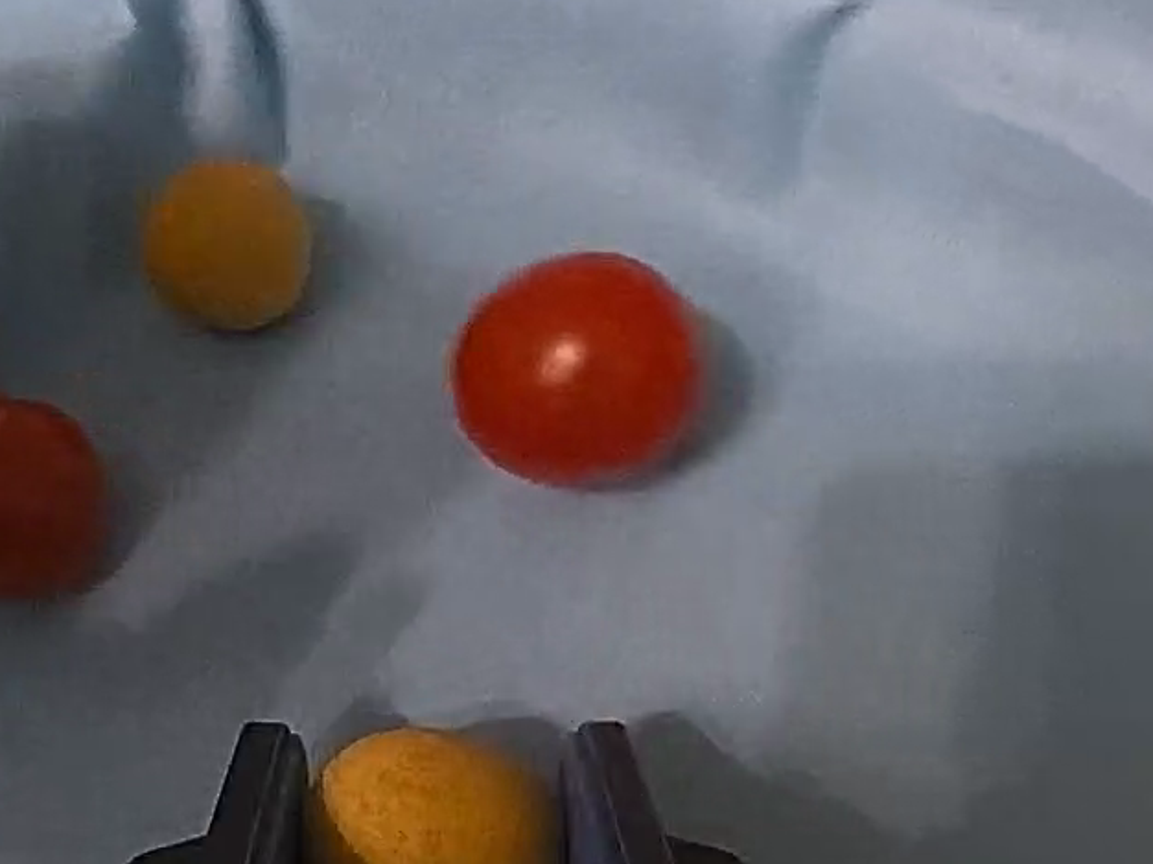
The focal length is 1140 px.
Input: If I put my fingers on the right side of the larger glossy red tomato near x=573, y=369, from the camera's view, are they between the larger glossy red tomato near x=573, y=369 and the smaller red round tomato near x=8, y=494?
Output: no
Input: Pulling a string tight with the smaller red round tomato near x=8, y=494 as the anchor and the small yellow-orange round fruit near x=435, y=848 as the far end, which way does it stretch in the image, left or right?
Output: right
